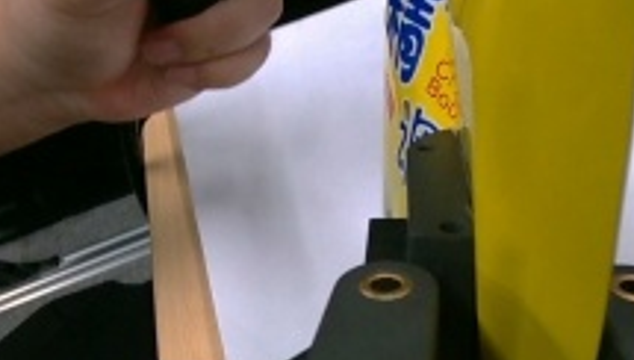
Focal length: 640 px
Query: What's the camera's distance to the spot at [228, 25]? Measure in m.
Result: Its depth is about 0.239 m.
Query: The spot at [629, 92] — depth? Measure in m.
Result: It's about 0.050 m away.
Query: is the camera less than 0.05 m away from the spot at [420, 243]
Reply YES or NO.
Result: NO
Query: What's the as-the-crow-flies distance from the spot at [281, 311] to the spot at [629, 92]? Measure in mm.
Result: Close to 224 mm.
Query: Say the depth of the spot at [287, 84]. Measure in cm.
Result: Approximately 39.1 cm.
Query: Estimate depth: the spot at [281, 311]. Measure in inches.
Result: Around 10.3 in.
